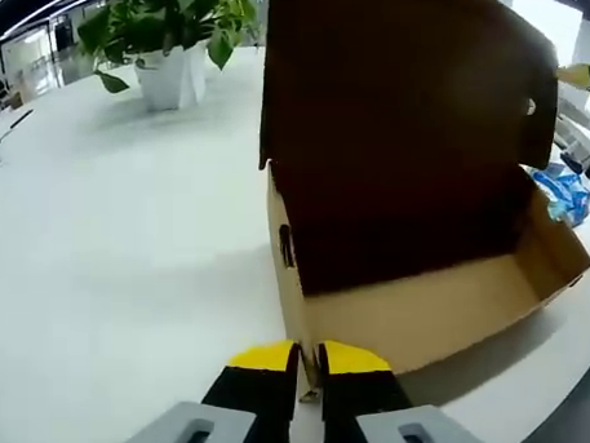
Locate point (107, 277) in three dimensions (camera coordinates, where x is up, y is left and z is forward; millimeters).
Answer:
(-55, 184, 217)

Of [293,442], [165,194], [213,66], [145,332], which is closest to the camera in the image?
[293,442]

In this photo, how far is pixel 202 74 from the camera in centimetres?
47.0

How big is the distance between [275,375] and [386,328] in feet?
0.481

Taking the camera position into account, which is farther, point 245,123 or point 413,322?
point 245,123

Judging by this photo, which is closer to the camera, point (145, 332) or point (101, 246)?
point (145, 332)

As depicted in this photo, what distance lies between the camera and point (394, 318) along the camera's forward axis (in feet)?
0.671

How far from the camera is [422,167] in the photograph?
222 millimetres

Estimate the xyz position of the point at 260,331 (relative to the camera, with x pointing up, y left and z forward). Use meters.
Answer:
(-0.086, 0.028, 0.200)

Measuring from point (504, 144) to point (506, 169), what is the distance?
38mm

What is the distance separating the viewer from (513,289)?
0.219 metres

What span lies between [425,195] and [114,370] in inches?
12.62

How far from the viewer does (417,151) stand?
211 millimetres

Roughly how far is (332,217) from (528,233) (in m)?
0.238

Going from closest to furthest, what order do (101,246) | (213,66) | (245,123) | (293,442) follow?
(293,442), (101,246), (245,123), (213,66)

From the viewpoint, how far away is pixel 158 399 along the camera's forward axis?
5.97 inches

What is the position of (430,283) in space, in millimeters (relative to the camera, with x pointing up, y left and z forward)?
(-58, -125, 226)

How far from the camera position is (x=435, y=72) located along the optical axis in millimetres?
165

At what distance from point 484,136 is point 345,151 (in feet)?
0.475

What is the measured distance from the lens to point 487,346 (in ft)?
0.603

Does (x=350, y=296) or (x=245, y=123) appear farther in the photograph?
(x=245, y=123)

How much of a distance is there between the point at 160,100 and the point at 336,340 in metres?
0.500

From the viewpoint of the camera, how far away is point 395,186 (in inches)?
9.08
